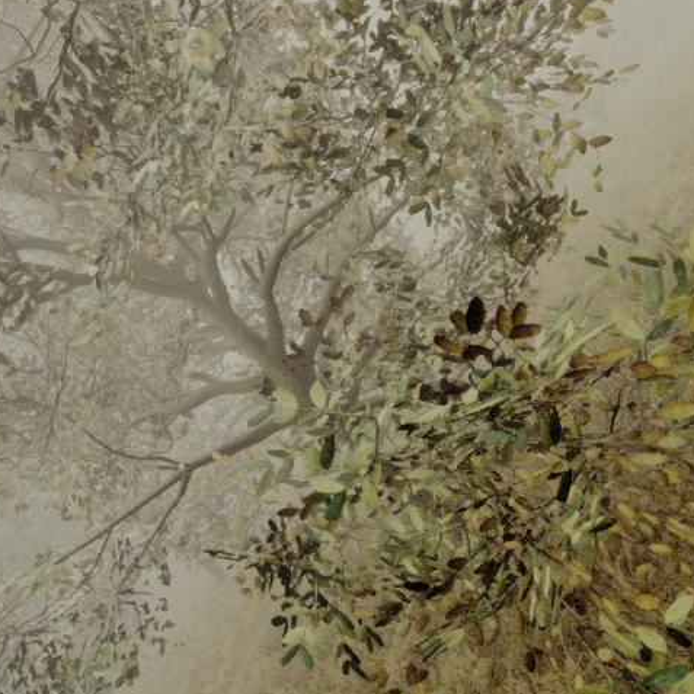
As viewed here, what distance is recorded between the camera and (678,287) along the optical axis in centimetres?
178

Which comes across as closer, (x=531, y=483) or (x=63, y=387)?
(x=531, y=483)

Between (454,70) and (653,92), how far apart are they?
1529 cm

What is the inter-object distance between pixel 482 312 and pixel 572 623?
386cm

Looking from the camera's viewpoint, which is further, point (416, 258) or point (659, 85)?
point (659, 85)

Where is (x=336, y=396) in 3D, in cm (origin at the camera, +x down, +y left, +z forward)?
(44, 10, 423)

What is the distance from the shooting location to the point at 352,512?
10.5ft

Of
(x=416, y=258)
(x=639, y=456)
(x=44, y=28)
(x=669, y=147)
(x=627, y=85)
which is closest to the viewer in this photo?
(x=639, y=456)

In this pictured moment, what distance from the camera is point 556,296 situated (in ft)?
30.1

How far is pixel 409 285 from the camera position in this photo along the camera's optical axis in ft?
14.1

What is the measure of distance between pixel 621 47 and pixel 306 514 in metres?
23.5

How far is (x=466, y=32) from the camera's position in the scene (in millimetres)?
2094

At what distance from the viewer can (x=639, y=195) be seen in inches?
383

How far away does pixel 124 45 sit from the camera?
2.58 m

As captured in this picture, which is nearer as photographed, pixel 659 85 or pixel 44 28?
pixel 44 28

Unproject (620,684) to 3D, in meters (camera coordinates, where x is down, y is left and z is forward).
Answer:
(2.25, -1.83, 3.29)

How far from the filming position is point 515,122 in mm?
16518

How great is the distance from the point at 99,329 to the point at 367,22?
3468 millimetres

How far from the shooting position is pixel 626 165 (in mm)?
11285

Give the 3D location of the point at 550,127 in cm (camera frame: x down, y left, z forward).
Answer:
(-776, -712, 1640)

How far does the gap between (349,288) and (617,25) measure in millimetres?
22521

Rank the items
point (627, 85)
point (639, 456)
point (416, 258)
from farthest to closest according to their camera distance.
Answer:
1. point (627, 85)
2. point (416, 258)
3. point (639, 456)

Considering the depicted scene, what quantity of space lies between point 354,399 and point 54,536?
47.9ft
